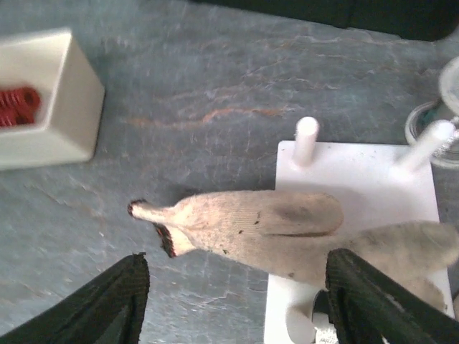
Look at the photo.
end effector centering move for the springs near column 18, row 104 (millimeters) ... left by 228; up by 4
the dirty work glove near column 265, row 222 side-to-side offset from the gripper axis (millimeters) ... right by 21
gripper advance to level with the dirty work glove near column 265, row 222 (millimeters) ... 66
